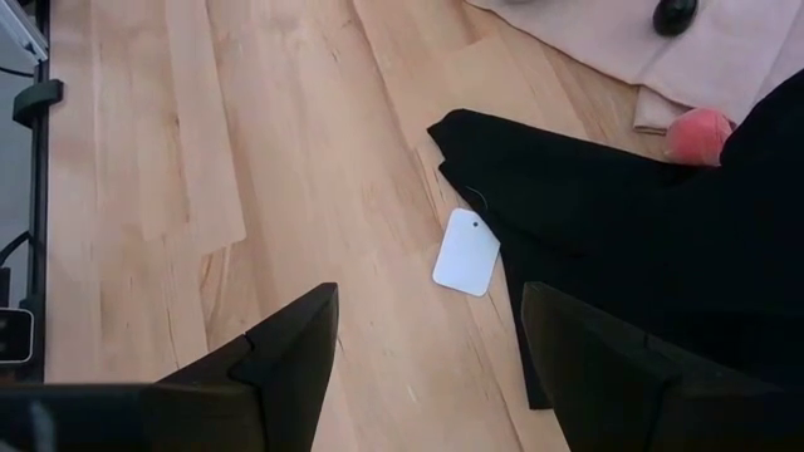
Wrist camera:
Question: Pushing the black cloth at (x=666, y=240) from its left side in the image, would it travel toward the edge or the middle of the photo?
Answer: The edge.

Question: Turn this picture through a full turn: is the black cloth at (x=666, y=240) then on the right or left of it?
Answer: Right.

